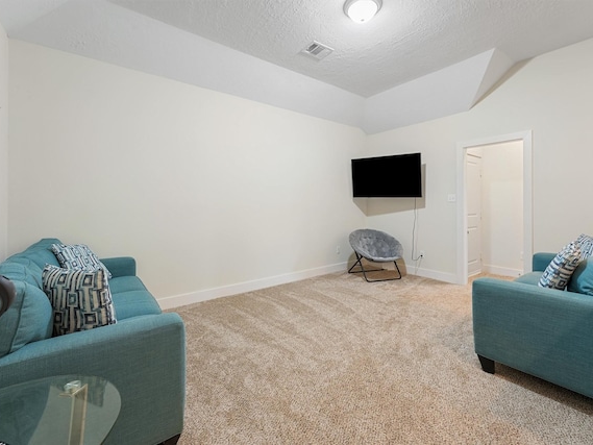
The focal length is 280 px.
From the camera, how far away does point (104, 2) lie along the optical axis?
94.5 inches

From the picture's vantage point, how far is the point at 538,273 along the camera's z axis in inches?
99.0

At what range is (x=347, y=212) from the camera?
5051 mm

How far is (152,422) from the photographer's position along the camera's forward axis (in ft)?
4.15

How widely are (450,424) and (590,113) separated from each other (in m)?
3.48

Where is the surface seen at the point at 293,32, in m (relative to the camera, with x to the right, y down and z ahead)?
(-0.02, -1.85, 2.77)

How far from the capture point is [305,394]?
173 cm

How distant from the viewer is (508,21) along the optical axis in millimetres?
2555

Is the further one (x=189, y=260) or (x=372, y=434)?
(x=189, y=260)

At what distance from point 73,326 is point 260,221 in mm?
2752

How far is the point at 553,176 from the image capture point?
3104 millimetres

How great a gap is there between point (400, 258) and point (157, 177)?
3.77 m

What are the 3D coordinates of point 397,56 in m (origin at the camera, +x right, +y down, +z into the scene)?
(1.18, -1.92, 3.23)

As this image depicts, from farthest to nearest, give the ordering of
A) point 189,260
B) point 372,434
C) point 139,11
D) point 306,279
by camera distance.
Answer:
point 306,279
point 189,260
point 139,11
point 372,434

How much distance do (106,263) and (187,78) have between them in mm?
2149

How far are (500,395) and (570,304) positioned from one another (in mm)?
665

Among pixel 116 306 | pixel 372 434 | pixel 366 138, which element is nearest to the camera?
pixel 372 434

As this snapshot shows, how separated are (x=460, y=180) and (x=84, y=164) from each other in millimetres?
4502

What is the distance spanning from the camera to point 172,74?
3.18 meters

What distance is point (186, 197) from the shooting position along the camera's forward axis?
3.39 m

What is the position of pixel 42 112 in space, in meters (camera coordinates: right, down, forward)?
(-2.28, -0.99, 2.66)

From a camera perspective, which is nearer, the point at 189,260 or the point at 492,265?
the point at 189,260

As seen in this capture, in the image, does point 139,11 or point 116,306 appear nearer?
point 116,306
